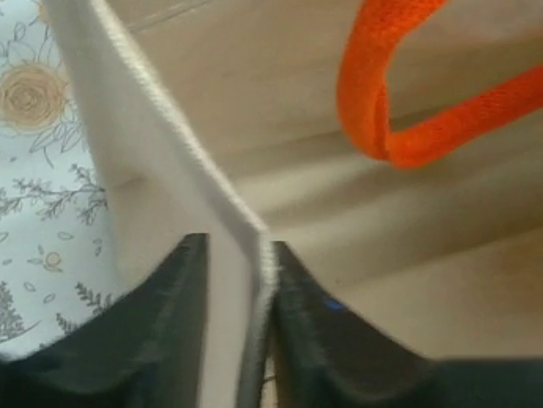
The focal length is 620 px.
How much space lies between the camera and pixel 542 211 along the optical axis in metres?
0.349

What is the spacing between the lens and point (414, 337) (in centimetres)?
32.4

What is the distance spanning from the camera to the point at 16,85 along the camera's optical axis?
0.341 meters

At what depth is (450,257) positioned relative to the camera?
0.343 metres

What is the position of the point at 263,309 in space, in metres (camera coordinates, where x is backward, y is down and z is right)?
(-0.116, 0.019, -0.002)

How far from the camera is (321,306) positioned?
100mm

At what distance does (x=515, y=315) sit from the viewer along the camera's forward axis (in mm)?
331

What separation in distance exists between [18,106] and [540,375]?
1.148ft

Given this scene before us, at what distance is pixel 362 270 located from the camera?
0.333 m

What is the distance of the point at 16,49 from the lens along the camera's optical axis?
342 millimetres

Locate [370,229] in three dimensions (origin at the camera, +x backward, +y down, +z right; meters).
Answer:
(-0.330, 0.013, 0.052)

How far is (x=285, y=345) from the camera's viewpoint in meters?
0.083

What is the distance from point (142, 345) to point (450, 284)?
281 mm

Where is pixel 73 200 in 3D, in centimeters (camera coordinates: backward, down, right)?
(-34.2, -0.2, -11.1)
